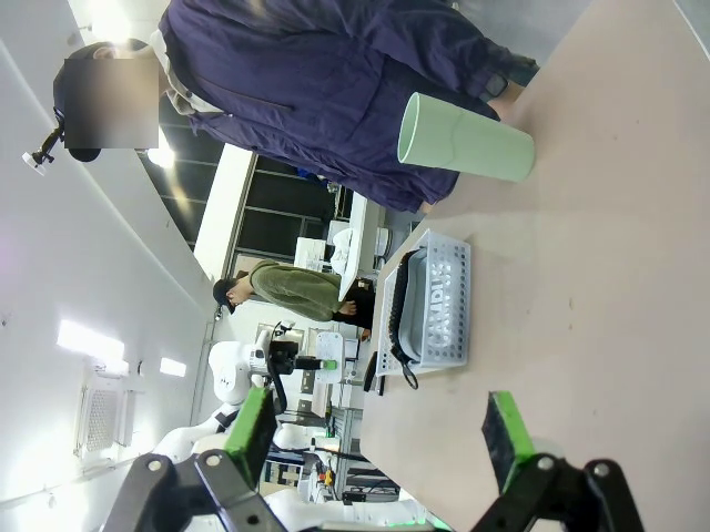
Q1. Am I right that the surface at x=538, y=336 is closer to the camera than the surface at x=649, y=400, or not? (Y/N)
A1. N

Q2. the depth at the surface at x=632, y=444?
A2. 23.7 cm

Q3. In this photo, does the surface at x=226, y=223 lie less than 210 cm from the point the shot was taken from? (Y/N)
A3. N

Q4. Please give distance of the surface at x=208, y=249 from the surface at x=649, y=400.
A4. 531.5 cm

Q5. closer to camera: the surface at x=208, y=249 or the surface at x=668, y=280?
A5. The surface at x=668, y=280

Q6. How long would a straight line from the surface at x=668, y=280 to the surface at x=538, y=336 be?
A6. 18.9 cm

